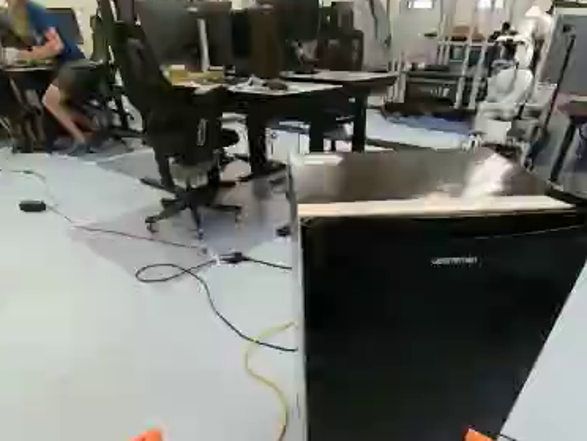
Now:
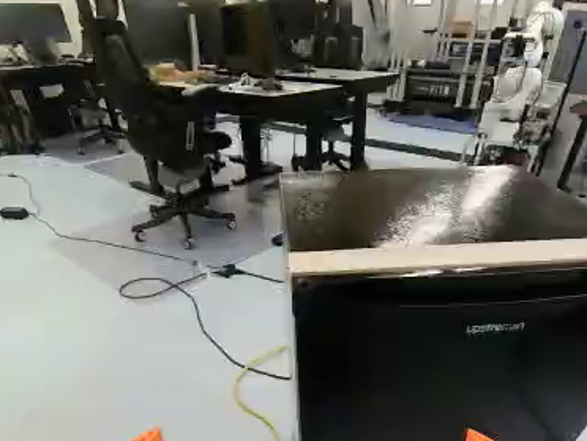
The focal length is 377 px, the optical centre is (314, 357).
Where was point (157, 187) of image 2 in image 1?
[168, 181]
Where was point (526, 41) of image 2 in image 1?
[516, 44]
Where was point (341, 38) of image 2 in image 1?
[343, 42]
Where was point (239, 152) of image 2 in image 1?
[244, 150]
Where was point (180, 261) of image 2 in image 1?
[191, 249]
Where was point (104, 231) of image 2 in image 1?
[119, 222]
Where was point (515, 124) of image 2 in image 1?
[507, 122]
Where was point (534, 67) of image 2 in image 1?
[524, 68]
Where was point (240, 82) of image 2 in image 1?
[248, 83]
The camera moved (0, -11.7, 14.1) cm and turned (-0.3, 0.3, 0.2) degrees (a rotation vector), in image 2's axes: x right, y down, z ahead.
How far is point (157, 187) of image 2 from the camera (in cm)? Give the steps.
In image 1: (168, 181)
Lens distortion: small
Without the rotation = (168, 181) rotated by (0.3, -0.3, -0.2) degrees = (165, 179)
Shift in x = 165 - 157 = 8 px, too small to triangulate
Depth by eye ≈ 290.9 cm
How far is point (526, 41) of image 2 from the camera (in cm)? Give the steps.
In image 1: (516, 44)
Lens distortion: too large to triangulate
Depth by eye ≈ 220.3 cm
